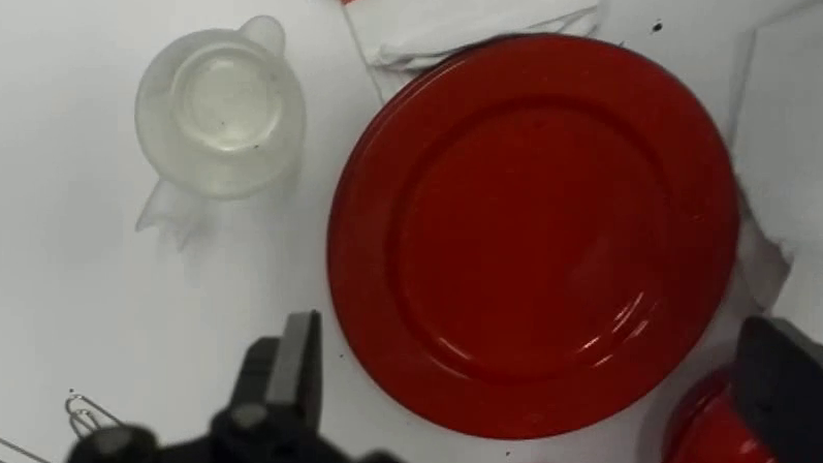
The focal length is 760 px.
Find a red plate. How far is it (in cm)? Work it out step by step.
Location: (535, 217)
Endpoints: (328, 237), (735, 237)
Size in pixels = 735 - 328 = 407 px
Physical size ≈ 25.6 cm
Depth = focal length * physical size / size in pixels = 760 * 25.6 / 407 = 47.8 cm
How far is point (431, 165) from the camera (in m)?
0.451
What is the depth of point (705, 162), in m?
0.463
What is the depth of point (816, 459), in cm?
13.2
